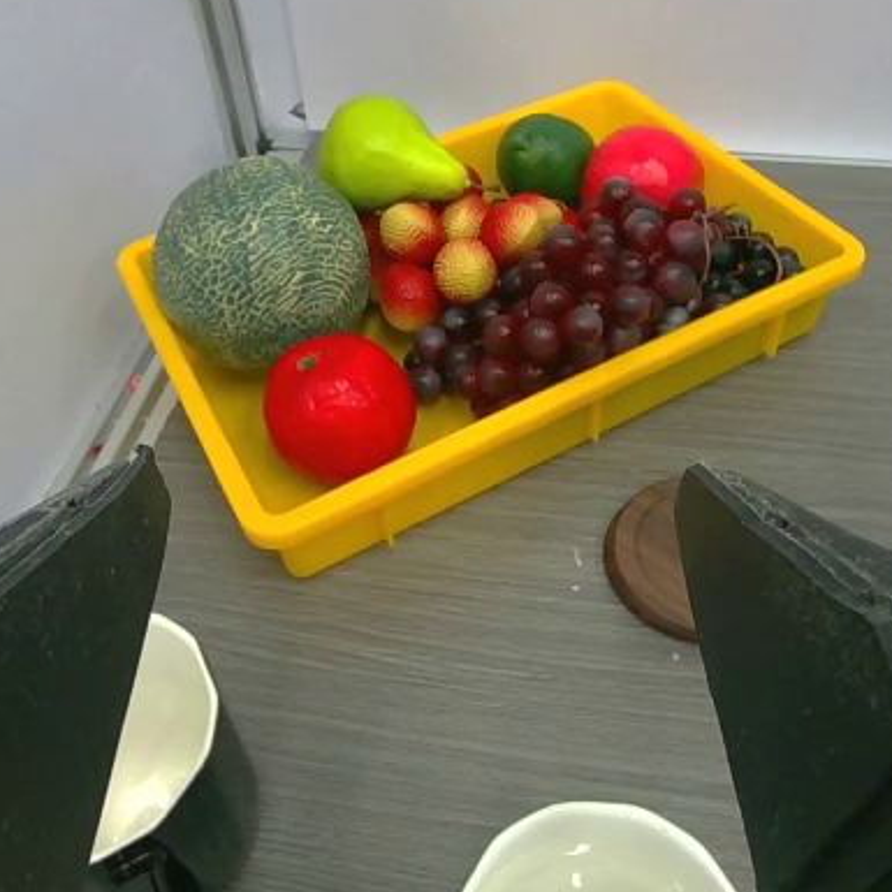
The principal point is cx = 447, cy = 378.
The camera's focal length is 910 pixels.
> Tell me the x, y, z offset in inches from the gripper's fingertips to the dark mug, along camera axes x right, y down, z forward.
(-3.2, 5.0, 5.3)
